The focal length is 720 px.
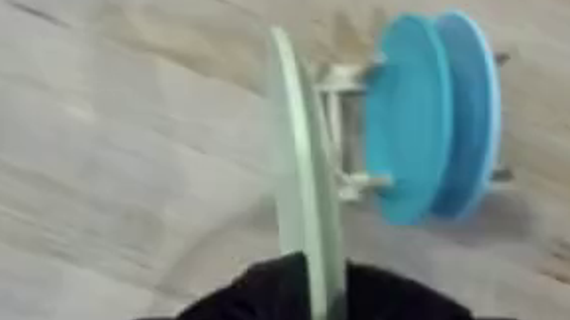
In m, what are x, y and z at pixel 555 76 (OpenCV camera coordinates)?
(0.176, -0.055, 0.471)

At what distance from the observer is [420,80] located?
372 millimetres

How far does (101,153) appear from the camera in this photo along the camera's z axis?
0.443m

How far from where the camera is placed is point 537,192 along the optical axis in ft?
1.520

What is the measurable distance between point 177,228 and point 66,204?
67 mm

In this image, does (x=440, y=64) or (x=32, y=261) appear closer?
(x=440, y=64)

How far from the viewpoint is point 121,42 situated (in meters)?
0.450

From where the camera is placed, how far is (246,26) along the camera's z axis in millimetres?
457

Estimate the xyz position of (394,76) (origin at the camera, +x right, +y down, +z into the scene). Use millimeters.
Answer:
(61, -46, 404)

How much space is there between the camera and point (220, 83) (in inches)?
17.81

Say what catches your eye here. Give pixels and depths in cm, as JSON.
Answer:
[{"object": "dish rack", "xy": [359, 127], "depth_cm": 45.6}]

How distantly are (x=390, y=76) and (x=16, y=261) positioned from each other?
24.4cm

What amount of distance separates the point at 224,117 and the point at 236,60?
0.119ft

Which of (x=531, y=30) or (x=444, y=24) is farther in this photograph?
(x=531, y=30)

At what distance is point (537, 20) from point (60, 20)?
0.298 m

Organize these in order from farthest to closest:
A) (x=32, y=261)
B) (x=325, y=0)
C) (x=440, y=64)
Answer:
(x=325, y=0)
(x=32, y=261)
(x=440, y=64)

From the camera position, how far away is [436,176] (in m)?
0.352

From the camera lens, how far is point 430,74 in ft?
1.177
